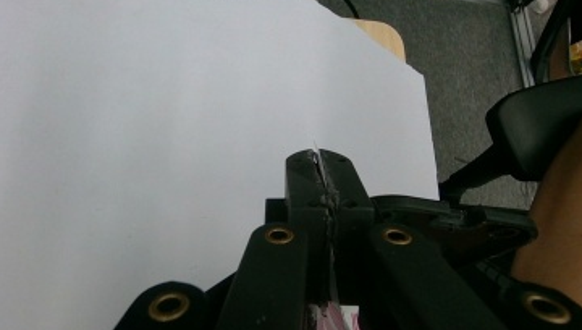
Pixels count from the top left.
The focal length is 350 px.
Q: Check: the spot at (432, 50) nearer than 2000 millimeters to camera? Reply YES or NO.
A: YES
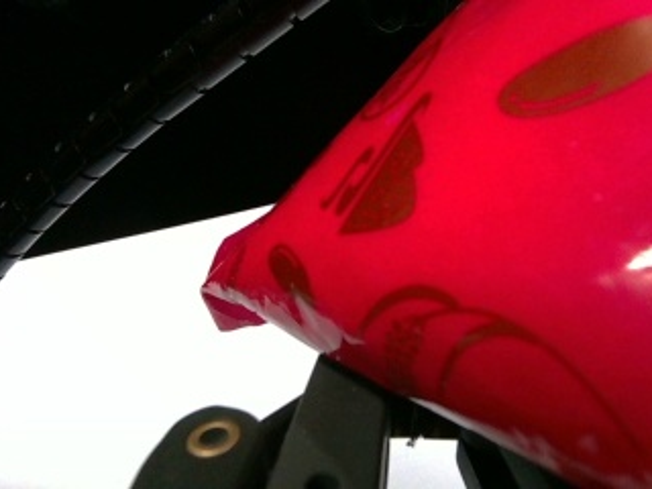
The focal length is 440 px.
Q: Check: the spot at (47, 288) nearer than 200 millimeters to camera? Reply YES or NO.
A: NO
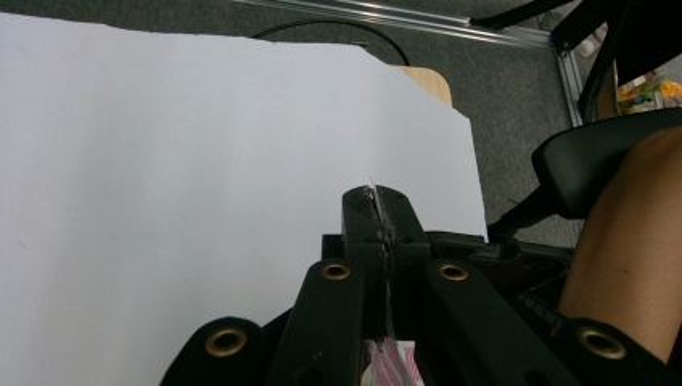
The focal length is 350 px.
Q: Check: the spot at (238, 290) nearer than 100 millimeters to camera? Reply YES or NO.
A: NO
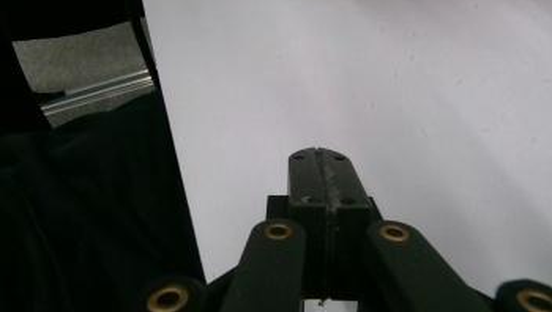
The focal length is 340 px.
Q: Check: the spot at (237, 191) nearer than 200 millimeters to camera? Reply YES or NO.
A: YES
